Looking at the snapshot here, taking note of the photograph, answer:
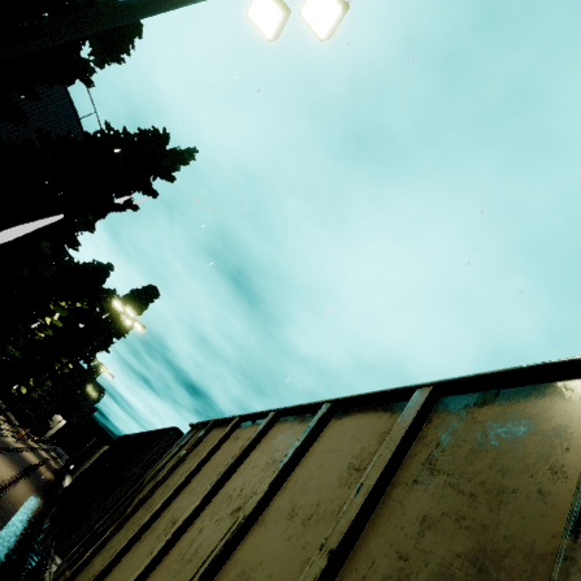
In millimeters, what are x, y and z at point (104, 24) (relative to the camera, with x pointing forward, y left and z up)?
(5151, 2230, 3195)

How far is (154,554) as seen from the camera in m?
3.60

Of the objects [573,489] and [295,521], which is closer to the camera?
[573,489]

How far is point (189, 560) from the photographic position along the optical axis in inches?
126

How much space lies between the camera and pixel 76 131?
76.9 feet

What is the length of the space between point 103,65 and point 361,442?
15.1 metres

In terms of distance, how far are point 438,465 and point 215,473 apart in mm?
3123

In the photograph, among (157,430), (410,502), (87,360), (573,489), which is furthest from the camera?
(87,360)

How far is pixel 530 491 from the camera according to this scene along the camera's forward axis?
1.54 meters

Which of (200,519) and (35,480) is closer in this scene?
(200,519)

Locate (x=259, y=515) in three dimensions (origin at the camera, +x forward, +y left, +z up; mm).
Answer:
(2946, 218, -1619)

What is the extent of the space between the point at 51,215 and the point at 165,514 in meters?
14.5

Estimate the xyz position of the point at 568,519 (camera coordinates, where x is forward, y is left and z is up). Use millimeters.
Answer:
(1271, -878, -724)

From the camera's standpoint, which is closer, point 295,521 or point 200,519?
point 295,521

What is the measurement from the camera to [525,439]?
177cm

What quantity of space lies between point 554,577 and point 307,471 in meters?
2.00

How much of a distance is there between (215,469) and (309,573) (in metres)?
2.91

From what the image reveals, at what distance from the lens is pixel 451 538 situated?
1626mm

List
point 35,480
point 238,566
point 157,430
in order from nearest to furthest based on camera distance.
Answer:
1. point 238,566
2. point 157,430
3. point 35,480

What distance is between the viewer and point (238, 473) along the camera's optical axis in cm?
398

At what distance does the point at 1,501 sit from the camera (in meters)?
15.7

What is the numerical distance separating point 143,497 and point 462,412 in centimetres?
500

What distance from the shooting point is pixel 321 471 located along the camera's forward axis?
2.84m
